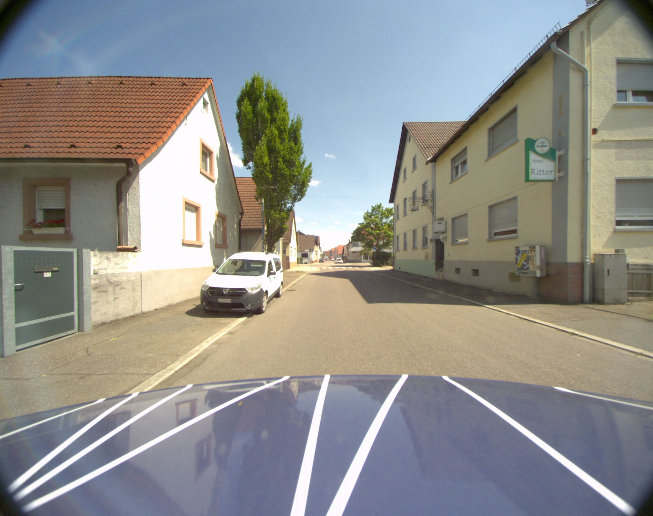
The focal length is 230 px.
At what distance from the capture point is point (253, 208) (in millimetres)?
19453

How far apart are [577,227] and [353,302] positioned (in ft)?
23.2

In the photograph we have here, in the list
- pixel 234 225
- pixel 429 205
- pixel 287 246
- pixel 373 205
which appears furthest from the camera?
pixel 373 205

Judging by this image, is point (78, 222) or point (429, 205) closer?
point (78, 222)

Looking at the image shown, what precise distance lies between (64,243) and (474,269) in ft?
49.5

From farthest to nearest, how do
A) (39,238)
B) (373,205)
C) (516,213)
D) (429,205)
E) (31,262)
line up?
(373,205)
(429,205)
(516,213)
(39,238)
(31,262)

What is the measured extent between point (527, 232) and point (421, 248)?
10038 mm

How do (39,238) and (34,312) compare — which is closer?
(34,312)

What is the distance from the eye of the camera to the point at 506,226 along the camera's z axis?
946 cm

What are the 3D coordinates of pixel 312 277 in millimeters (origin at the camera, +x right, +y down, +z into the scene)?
(-1296, 1436, 19395)

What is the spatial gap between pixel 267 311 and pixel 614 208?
10849 millimetres

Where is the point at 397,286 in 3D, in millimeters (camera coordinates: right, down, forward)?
(4097, 1497, 13385)

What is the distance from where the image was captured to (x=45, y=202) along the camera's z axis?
6079mm

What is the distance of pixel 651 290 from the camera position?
263 inches

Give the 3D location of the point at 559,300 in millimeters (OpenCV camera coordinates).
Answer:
(7129, 1217, 7055)

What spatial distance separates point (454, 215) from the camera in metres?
13.2

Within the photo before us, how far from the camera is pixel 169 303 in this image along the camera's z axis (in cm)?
716

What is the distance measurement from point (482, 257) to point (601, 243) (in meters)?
4.10

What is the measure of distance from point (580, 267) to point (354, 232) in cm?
3374

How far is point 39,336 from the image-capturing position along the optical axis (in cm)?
405

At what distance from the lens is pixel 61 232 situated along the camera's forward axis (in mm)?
5971

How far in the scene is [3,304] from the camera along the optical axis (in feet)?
11.5

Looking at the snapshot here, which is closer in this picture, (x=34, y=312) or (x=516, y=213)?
(x=34, y=312)
